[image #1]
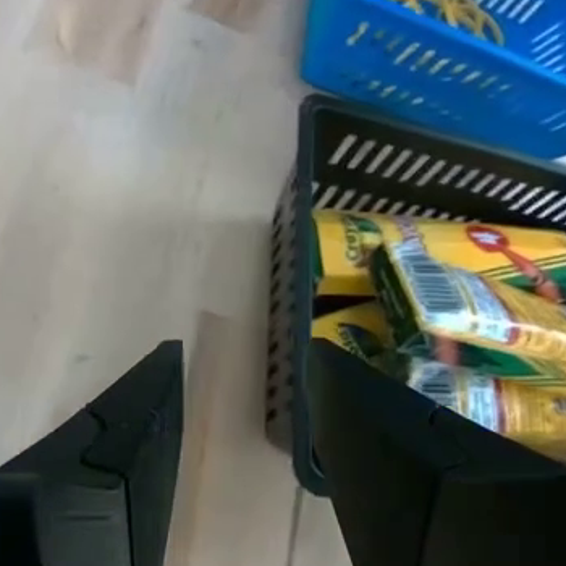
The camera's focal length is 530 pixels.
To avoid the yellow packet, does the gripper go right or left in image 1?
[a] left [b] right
a
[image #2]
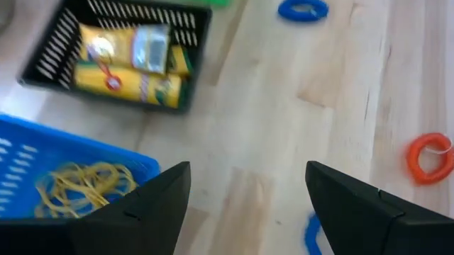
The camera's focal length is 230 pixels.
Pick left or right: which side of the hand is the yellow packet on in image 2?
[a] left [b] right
a
